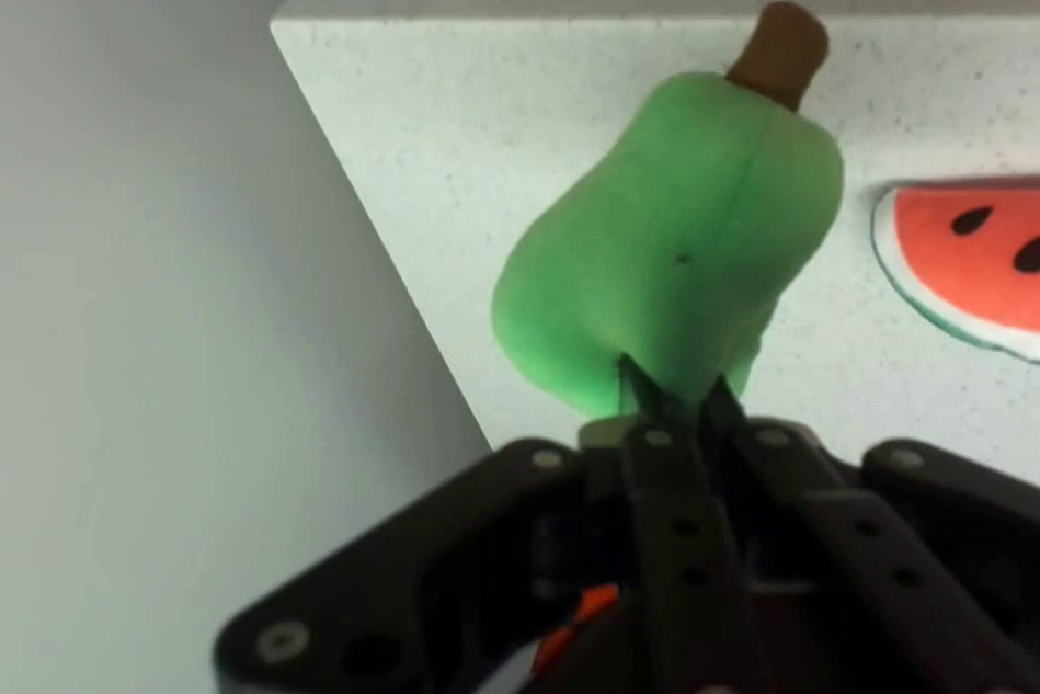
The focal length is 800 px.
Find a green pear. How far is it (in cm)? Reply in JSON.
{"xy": [677, 223], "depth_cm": 15.1}
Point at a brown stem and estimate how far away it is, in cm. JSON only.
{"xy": [781, 57], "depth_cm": 16.0}
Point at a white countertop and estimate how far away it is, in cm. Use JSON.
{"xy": [425, 125], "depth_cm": 32.4}
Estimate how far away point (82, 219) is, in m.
0.334
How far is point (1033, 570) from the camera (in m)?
0.103
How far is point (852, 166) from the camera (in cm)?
26.1
